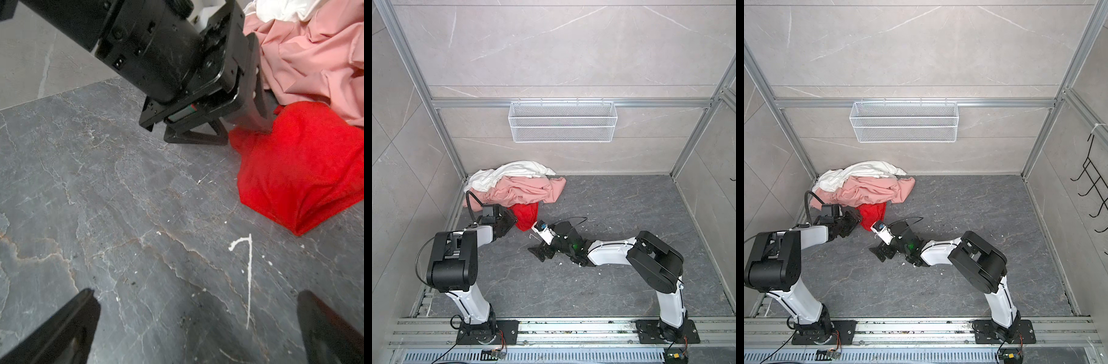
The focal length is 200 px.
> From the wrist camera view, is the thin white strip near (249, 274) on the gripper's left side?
Nope.
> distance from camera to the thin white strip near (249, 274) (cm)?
17.0 centimetres.
